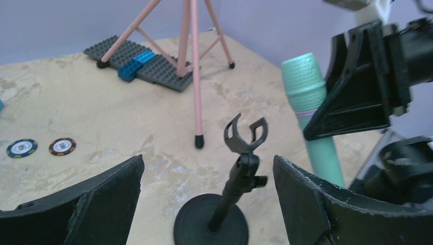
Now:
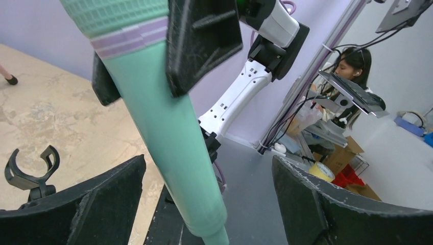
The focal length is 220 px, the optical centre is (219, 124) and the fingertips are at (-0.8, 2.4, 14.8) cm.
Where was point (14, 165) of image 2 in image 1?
[235, 127]
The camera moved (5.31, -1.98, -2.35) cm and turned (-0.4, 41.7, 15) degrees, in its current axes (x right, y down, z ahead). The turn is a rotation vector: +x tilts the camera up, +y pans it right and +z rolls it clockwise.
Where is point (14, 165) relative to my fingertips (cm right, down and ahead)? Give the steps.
In image 1: (235, 127)
Lens distortion: small, but the parallax is too slight for a reliable depth
Depth ≈ 20.2 cm
Right of the camera ≈ -19.2 cm
Down from the camera ≈ 3.8 cm
From the fingertips = (right, down, depth) − fingertips = (-19.2, 3.8, 20.2) − (-0.8, 2.4, 14.8) = (-18.4, 1.4, 5.4) cm
Is that point where the fingertips would close? no
